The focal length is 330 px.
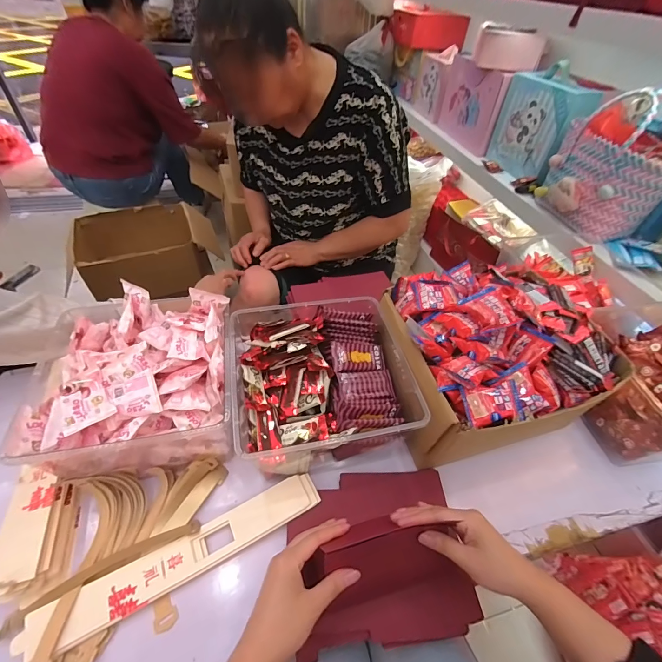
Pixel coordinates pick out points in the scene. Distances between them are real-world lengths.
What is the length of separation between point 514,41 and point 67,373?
1455 mm

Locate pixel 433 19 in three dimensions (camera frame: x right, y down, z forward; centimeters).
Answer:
(43.8, -132.6, 141.7)

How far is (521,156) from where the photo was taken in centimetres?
107.0

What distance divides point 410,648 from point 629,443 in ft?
1.490

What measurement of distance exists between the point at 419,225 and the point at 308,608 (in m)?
1.469

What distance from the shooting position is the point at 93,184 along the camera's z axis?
132.6 centimetres

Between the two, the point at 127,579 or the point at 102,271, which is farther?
the point at 102,271

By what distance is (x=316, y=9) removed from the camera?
6.532 ft

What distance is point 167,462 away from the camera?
18.90 inches

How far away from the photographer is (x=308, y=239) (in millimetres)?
931

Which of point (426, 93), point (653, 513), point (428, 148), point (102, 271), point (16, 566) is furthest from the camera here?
point (428, 148)

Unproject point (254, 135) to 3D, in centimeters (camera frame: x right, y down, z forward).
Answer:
(-19.4, -50.0, 85.1)

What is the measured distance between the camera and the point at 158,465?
0.481 metres

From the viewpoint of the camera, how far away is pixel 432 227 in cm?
156.4

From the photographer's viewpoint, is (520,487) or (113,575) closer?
(113,575)

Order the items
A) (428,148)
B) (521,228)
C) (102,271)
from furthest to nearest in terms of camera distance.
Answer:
(428,148)
(521,228)
(102,271)

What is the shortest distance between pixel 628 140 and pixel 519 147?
397 millimetres

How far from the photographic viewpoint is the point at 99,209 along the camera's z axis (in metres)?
1.451

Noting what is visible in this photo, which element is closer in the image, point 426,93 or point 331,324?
point 331,324

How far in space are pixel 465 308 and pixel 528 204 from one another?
28.77 inches

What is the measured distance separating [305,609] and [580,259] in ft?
3.026

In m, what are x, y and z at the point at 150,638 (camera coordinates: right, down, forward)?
(-0.210, 0.357, 0.388)

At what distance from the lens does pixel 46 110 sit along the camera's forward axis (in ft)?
3.865
